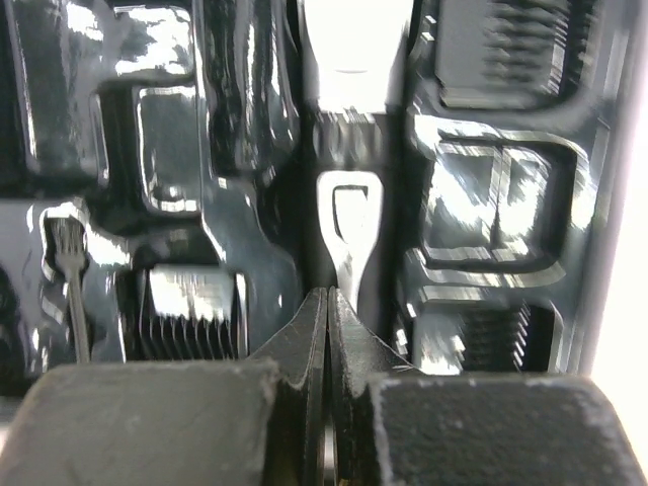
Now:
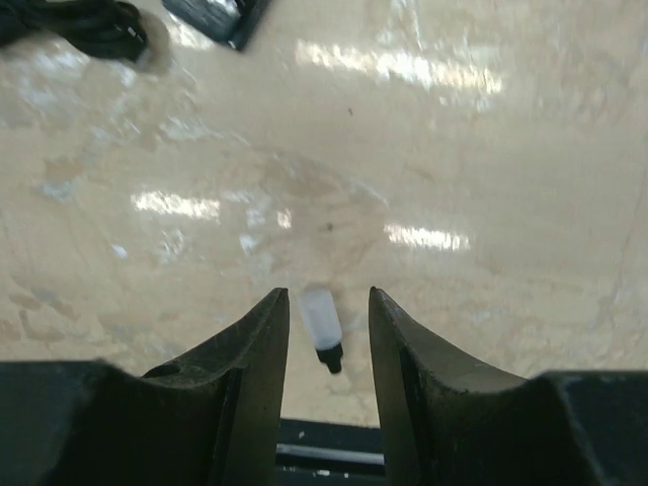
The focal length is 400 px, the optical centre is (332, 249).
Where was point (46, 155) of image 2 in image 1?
out of view
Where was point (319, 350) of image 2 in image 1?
out of view
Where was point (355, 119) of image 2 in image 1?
out of view
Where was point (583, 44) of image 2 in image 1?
out of view
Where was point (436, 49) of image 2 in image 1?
out of view
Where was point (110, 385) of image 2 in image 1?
on the gripper
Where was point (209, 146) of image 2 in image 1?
out of view
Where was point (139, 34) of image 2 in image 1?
out of view
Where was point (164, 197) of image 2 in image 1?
out of view
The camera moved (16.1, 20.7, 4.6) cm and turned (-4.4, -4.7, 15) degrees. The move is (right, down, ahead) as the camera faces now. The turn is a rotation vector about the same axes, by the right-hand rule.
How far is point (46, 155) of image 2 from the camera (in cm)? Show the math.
Match in image 1: out of view, so can't triangulate
Depth ≈ 21.7 cm
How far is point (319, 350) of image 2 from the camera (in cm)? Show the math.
Match in image 1: out of view, so can't triangulate
Depth ≈ 23.7 cm
